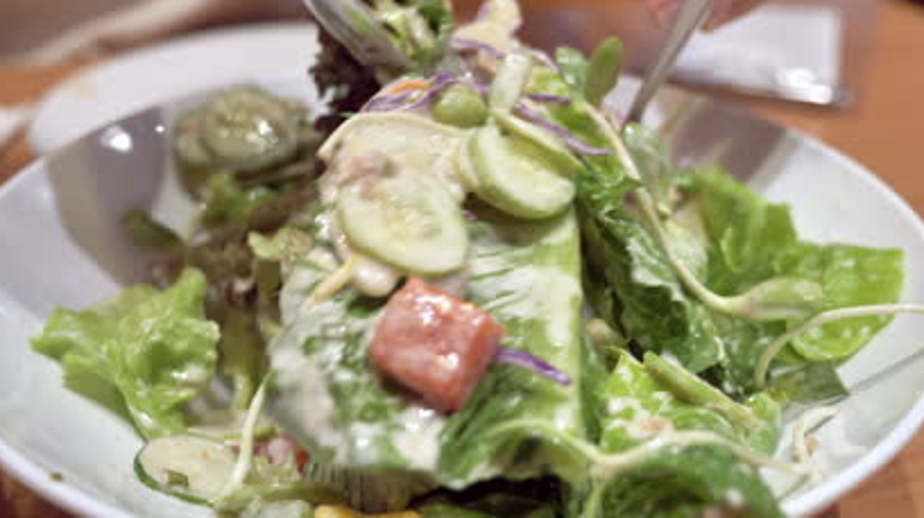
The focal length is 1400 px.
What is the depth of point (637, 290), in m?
0.31
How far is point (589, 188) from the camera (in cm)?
30.9
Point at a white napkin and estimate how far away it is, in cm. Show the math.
Position in the image: (768, 48)
Edge pixels: (678, 62), (841, 39)
Apparent size = √((841 − 678)² + (62 − 39)²) = 165 px
True size ≈ 6.4 cm
Depth = focal length × true size ÷ apparent size = 1400 × 6.4 ÷ 165 = 54.3 cm
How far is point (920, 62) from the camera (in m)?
0.55
